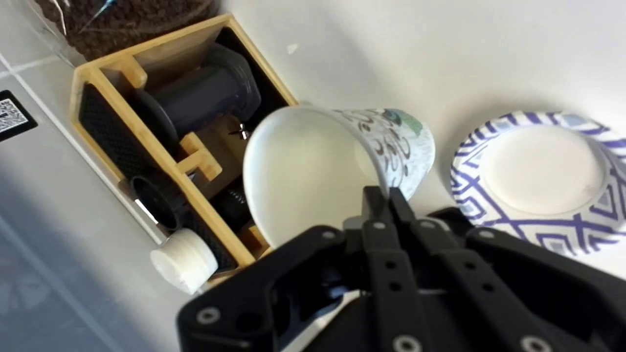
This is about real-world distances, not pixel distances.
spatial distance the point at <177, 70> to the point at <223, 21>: 3.7 in.
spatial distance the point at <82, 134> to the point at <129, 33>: 5.3 in.
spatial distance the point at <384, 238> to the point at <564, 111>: 10.5 in.
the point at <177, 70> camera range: 18.9 in.
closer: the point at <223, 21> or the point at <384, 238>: The point at <384, 238>.
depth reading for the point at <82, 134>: 16.4 in.
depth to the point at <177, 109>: 15.5 in.
